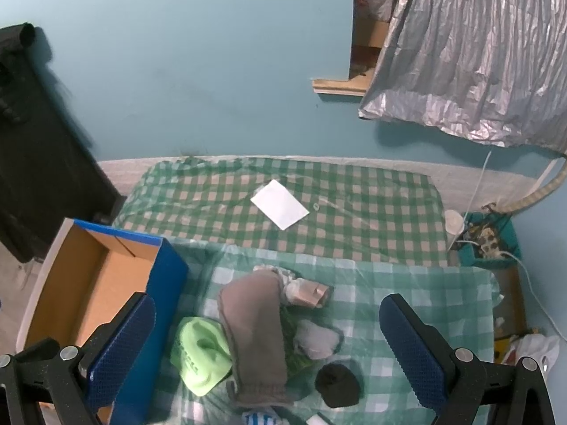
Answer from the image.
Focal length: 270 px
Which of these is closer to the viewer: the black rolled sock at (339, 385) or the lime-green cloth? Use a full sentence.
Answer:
Comparing the black rolled sock at (339, 385) with the lime-green cloth, the nearer to the camera is the black rolled sock.
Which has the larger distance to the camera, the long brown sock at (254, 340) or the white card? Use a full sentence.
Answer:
Between the long brown sock at (254, 340) and the white card, the more distant from the lens is the white card.
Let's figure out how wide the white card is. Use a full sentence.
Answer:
The width across the white card works out to 0.116 metres.
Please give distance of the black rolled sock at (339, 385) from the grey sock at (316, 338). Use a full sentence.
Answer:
The actual distance between the black rolled sock at (339, 385) and the grey sock at (316, 338) is close to 0.076 metres.
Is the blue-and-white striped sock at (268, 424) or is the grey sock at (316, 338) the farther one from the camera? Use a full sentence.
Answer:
Of the blue-and-white striped sock at (268, 424) and the grey sock at (316, 338), the more remote from the camera is the grey sock.
